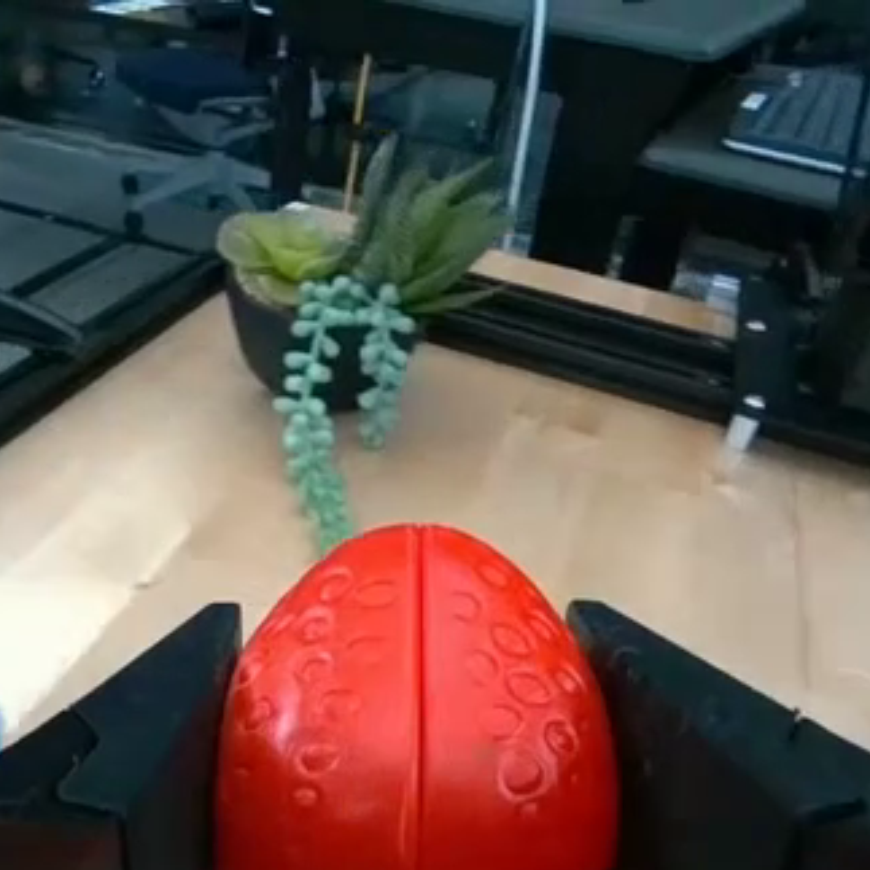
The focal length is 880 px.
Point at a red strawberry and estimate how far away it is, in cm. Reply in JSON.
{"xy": [421, 733], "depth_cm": 7.5}
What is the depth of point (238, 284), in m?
0.409
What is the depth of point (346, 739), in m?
0.076
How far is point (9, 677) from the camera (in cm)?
28.1
